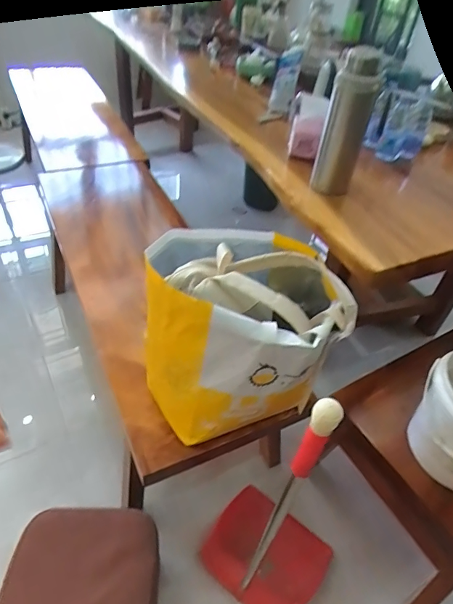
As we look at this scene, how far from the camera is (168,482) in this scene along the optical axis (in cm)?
110.2

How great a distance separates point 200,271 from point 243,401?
0.784 feet

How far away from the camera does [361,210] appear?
97.6 cm

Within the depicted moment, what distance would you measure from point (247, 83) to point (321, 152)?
76.5 centimetres

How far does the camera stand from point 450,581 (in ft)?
2.944

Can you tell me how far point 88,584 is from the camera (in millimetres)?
787

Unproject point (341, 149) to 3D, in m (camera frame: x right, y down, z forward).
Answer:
(0.244, -0.324, 0.886)

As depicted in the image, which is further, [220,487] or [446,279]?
[446,279]

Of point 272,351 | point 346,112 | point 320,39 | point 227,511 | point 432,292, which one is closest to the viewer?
point 272,351

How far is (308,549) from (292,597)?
0.108 meters

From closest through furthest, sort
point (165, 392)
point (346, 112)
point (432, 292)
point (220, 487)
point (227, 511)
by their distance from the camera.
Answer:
point (165, 392), point (346, 112), point (227, 511), point (220, 487), point (432, 292)

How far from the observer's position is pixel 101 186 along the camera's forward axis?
5.476 feet

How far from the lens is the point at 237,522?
42.38 inches

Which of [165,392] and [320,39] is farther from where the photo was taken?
[320,39]

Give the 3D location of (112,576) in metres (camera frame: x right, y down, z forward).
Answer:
(-0.217, 0.520, 0.794)

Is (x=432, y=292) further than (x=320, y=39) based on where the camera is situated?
Yes

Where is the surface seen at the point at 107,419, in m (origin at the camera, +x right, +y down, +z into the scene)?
(-0.432, 0.426, 1.513)

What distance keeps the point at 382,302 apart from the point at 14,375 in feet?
4.951

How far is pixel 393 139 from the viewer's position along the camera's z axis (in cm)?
106.2

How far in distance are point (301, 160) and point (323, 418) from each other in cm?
78.6

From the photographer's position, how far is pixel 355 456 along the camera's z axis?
103.1 cm

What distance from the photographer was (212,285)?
700 mm

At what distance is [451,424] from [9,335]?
1.503 metres
